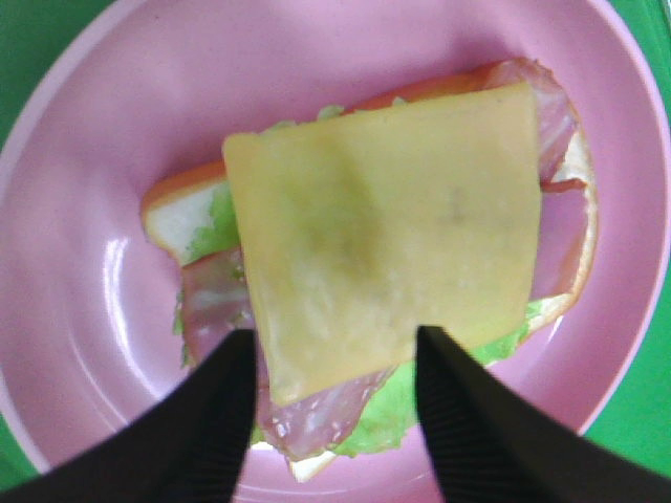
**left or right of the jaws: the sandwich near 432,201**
right

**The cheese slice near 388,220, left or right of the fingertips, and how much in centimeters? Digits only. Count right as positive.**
1.6

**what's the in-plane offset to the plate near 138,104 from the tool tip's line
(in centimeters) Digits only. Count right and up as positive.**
[-5.0, 5.5]

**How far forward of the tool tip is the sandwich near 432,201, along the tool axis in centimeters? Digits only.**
3.4

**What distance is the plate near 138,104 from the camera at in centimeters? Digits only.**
13.5

